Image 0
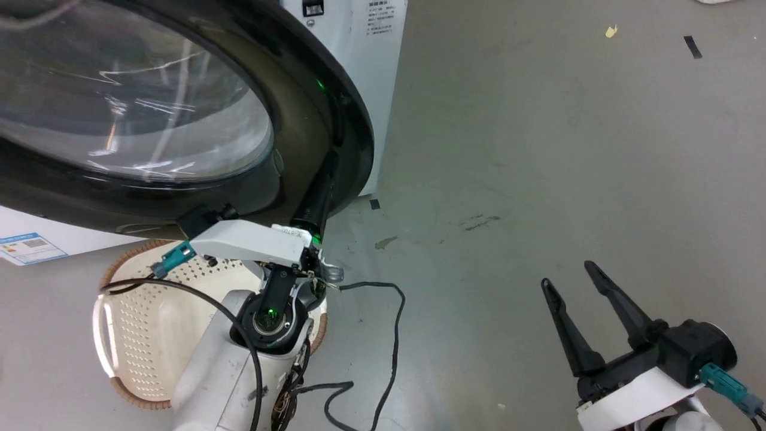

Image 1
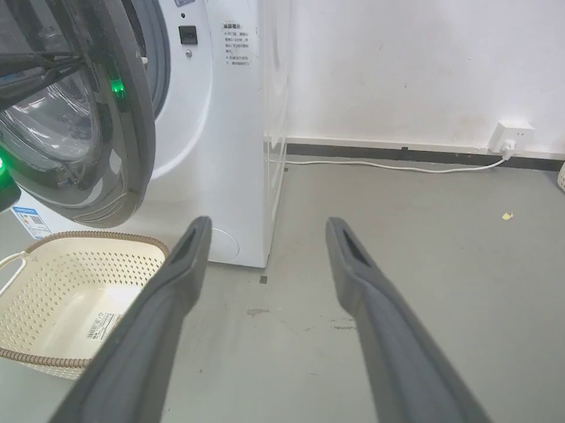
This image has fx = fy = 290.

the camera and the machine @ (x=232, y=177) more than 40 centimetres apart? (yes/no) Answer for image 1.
yes
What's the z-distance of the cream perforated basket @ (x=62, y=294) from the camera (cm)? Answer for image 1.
56.5 centimetres
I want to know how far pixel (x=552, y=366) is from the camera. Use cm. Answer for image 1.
51.7 centimetres
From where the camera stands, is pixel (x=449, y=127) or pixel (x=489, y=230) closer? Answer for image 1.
pixel (x=489, y=230)
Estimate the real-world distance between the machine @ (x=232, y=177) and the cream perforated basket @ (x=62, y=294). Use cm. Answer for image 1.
45.6 centimetres
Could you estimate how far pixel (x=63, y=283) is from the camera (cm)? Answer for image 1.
56.5 centimetres
